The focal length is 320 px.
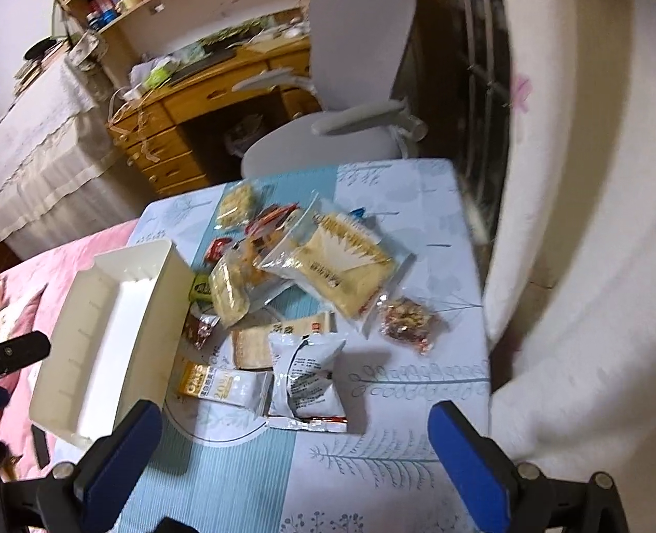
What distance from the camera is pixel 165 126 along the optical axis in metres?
1.184

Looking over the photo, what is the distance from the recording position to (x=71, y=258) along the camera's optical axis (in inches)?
33.95

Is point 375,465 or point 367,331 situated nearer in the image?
point 375,465

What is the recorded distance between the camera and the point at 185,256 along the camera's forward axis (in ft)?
1.669

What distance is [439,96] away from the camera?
826 millimetres

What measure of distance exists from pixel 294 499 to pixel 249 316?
235mm

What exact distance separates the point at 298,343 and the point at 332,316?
8.1 cm

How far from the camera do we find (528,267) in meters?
0.231

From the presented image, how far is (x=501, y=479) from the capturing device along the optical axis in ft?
0.202

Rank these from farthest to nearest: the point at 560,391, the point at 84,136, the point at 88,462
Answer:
the point at 84,136 > the point at 560,391 > the point at 88,462

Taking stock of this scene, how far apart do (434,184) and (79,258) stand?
1.068 meters

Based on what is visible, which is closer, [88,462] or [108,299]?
[88,462]

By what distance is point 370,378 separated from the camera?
1.065 feet

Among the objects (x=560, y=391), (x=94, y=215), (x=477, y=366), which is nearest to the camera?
(x=560, y=391)

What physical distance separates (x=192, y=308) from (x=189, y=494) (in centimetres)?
25.8

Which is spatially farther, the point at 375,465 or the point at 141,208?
the point at 141,208

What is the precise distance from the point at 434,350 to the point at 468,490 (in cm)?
26.8

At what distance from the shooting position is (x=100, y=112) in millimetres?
1152

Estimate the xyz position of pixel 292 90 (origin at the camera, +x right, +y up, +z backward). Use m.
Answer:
(-0.116, 0.689, -1.098)

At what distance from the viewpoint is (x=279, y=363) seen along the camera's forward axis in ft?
0.954

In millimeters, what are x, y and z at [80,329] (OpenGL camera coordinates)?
(-432, -97, -425)

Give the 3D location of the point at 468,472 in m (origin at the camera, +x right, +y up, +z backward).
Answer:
(0.045, -0.060, -0.075)

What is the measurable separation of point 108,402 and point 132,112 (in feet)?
4.138
